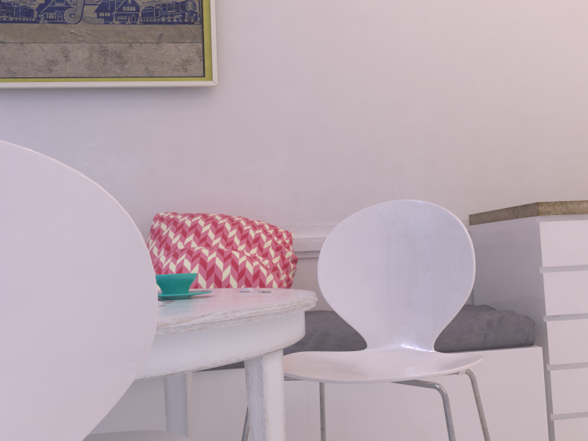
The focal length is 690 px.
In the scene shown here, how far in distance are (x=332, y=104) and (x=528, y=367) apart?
1329 mm

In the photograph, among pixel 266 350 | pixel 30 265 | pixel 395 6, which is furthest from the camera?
pixel 395 6

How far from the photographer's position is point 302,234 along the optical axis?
9.28 feet

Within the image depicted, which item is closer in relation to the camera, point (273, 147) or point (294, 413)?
point (294, 413)

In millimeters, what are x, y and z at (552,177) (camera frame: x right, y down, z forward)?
(1124, -188, 2956)

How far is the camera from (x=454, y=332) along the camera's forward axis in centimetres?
212

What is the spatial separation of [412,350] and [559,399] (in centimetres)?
71

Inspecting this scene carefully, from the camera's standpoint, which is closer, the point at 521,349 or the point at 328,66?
the point at 521,349

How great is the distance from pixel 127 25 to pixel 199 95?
387mm

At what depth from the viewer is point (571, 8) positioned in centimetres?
301

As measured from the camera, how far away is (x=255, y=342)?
1.07m

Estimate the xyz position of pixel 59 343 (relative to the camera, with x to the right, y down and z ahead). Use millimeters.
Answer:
(-242, 127, 740)

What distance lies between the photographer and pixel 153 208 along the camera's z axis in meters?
2.79

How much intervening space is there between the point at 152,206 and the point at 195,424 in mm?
1031

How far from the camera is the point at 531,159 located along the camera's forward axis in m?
2.95

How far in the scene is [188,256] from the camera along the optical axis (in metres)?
2.35

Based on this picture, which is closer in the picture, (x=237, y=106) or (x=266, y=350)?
(x=266, y=350)

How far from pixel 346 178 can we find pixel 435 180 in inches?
15.0

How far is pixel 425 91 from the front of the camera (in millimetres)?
2922

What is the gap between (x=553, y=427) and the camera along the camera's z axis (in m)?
2.18

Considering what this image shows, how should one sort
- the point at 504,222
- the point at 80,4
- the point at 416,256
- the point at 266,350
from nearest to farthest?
the point at 266,350 < the point at 416,256 < the point at 504,222 < the point at 80,4

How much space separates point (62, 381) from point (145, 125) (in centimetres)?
216

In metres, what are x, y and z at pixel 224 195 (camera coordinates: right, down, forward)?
(-0.28, -0.10, 2.82)
